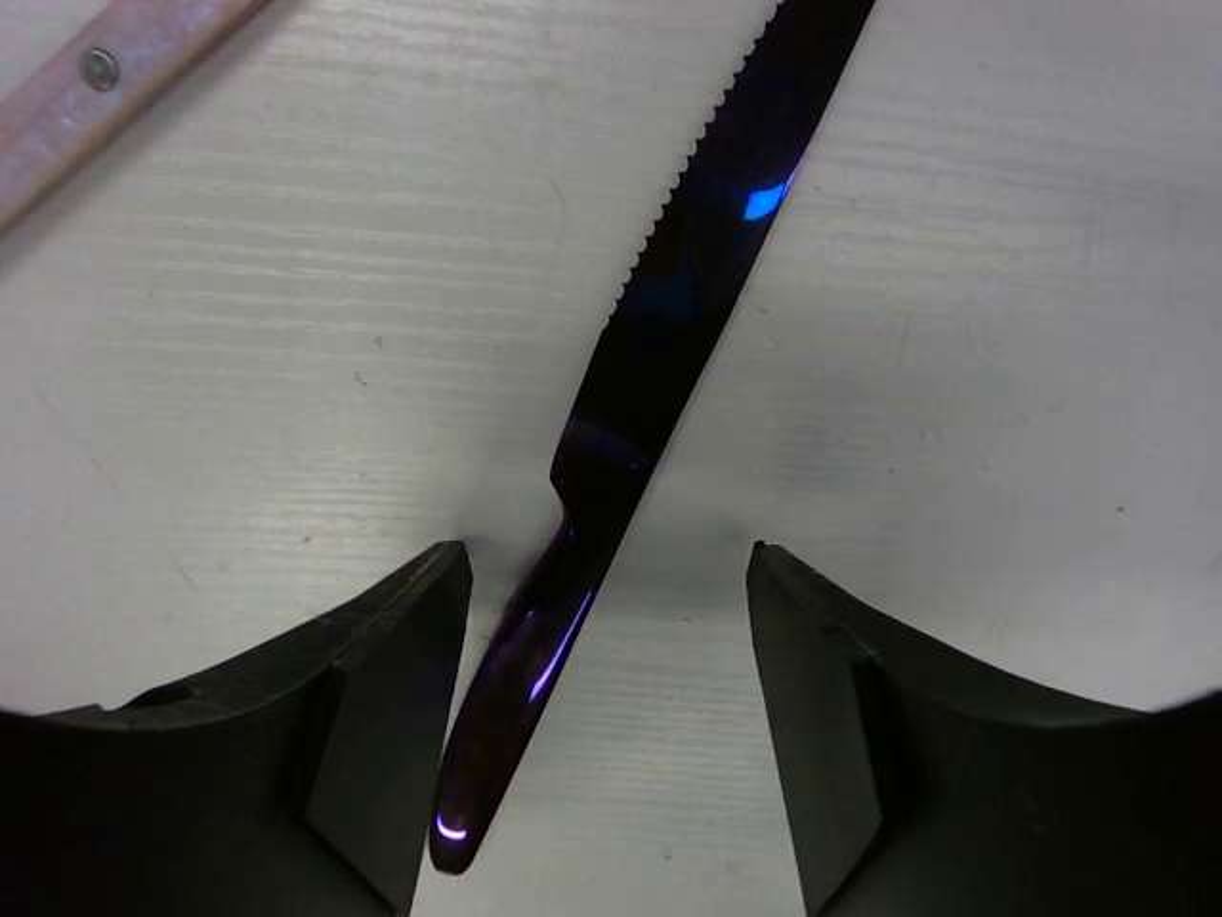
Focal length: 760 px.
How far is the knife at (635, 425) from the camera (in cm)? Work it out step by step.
True size ~ 1.9 cm
Opposite edges: (577, 398), (667, 441)
Size in the image = sqrt((667 - 577)**2 + (441 - 398)**2) = 100 px
Distance = focal length * true size / size in the image = 760 * 1.9 / 100 = 14.4 cm
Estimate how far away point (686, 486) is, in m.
0.150
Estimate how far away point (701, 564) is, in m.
0.155
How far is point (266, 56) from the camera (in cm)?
12.2
